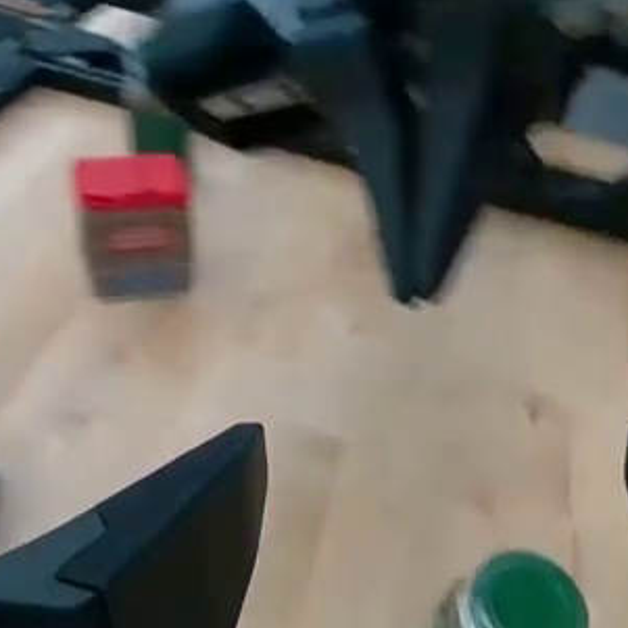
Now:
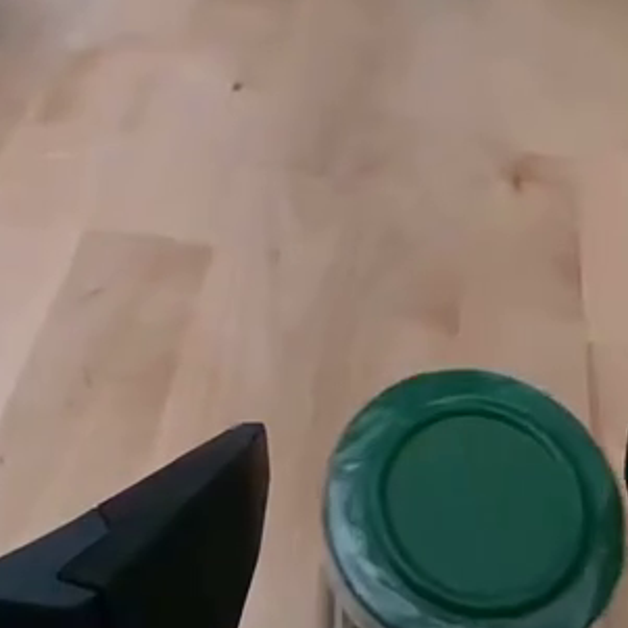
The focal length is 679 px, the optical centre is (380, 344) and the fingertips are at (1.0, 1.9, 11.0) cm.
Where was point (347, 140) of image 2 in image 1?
[426, 374]
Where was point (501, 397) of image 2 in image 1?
[530, 565]
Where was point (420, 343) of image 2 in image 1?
[469, 518]
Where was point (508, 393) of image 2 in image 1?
[533, 563]
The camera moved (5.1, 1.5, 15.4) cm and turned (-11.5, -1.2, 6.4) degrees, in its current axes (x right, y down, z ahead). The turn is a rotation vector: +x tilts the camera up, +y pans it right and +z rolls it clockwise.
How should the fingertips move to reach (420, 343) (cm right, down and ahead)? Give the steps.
In image 1: (469, 518)
Lens distortion: small
With the camera's turn undone = (469, 518) rotated by (11.5, 1.2, -6.4) degrees = (492, 367)
Shift in x = 492 - 420 = 72 px
Pixels from centre = 492 - 380 = 112 px
Depth = (focal length × move right - pixels from centre × move ahead) / shift = (679 × 5.1 - 112 × 15.4) / 72 = (3462.9 - 1724.8) / 72 = 1738.1 / 72 = 24.1 cm
Right of the camera = (x - centre x) × depth / focal length = (420 - 380) × 24.1 / 679 = 1.4 cm
Down from the camera = (y - centre y) × depth / focal length = (343 - 344) × 24.1 / 679 = 0.0 cm
Offset = (right, down, depth) - fingertips = (1.4, 0.0, 24.1) - (1.0, 1.9, 11.0) = (0.4, -1.9, 13.1) cm
Between the fingers? no
